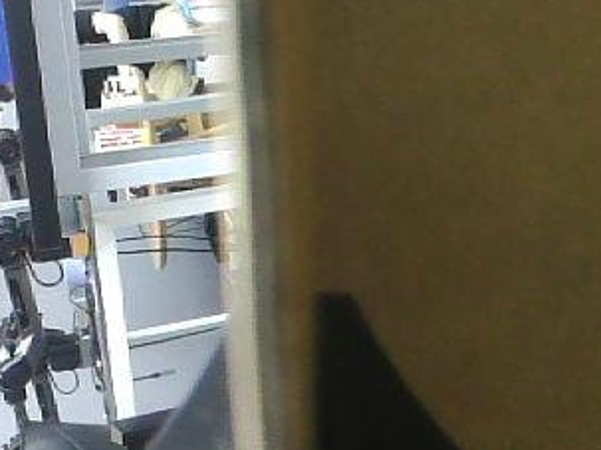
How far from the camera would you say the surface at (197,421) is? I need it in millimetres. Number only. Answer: 90
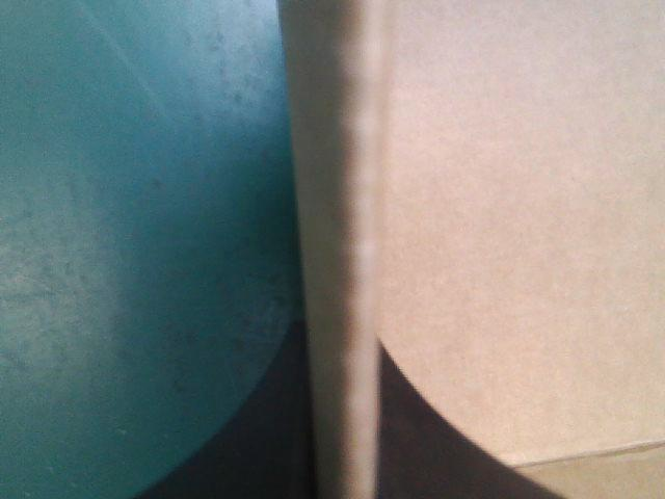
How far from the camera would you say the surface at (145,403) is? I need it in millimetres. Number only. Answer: 209
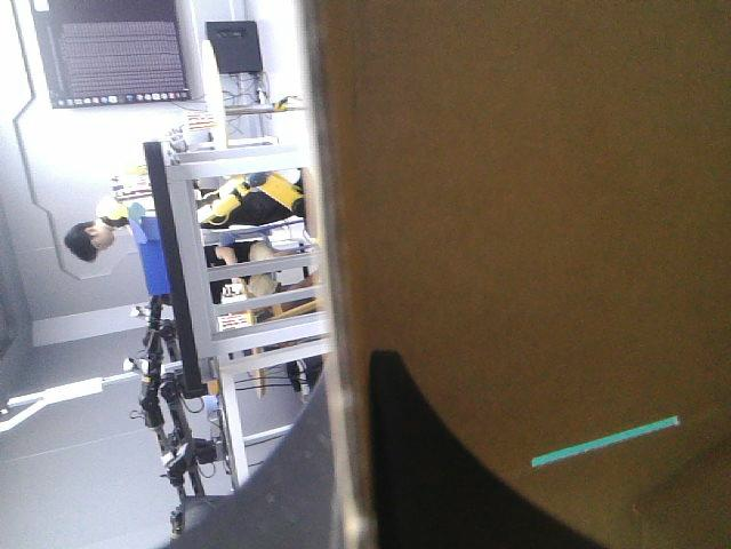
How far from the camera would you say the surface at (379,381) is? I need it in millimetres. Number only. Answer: 101
